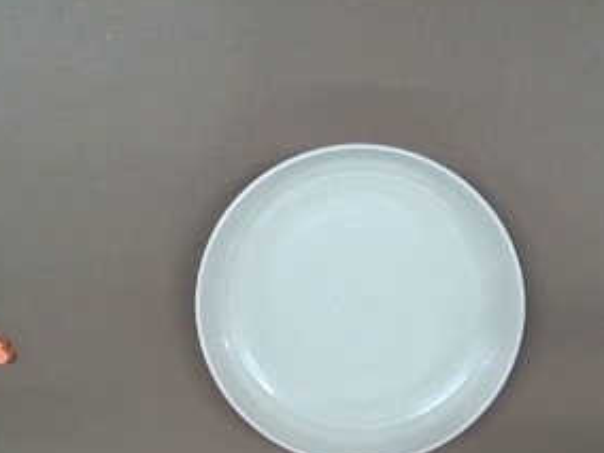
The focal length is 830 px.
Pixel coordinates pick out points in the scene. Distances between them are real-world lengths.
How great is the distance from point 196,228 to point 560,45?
245 millimetres

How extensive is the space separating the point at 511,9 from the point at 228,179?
0.642 feet

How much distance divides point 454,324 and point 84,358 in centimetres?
23.9

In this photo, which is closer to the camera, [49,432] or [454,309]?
[454,309]

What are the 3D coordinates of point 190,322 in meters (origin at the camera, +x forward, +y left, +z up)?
(0.527, 0.071, -0.062)

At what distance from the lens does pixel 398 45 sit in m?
0.497

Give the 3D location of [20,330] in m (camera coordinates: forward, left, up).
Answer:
(0.538, 0.181, -0.068)

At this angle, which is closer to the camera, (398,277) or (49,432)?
(398,277)

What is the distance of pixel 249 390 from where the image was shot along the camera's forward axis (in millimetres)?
517

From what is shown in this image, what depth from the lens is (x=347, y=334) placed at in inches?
20.28

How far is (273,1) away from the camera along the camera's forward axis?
0.501 m

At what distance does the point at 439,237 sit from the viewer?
49.9 centimetres

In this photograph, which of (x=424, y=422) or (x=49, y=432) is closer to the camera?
(x=424, y=422)

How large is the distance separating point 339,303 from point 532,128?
158mm

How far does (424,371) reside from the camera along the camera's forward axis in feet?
1.687

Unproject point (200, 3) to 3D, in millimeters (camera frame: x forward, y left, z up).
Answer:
(505, 58, 130)

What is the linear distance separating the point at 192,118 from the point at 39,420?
22.3cm

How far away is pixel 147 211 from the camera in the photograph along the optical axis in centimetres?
52.2

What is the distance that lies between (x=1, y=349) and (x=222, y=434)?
0.499ft

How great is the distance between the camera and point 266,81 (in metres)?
0.506

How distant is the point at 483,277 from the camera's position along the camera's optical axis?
1.624ft
